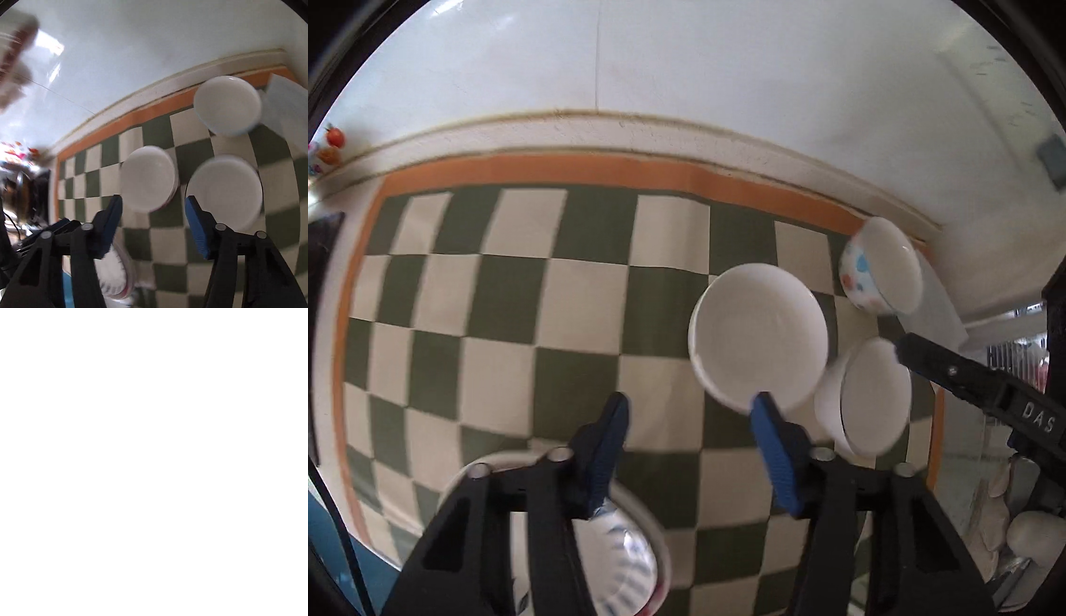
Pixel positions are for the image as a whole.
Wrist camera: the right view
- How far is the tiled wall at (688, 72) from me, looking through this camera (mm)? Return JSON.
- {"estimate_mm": 188}
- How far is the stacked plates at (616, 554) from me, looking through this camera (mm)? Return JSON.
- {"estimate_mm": 182}
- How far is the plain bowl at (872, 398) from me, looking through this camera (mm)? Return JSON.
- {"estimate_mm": 237}
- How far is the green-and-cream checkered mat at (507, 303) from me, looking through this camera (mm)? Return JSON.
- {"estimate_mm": 223}
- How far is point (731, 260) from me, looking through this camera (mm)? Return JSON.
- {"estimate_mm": 281}
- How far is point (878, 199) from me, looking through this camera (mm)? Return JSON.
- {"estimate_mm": 321}
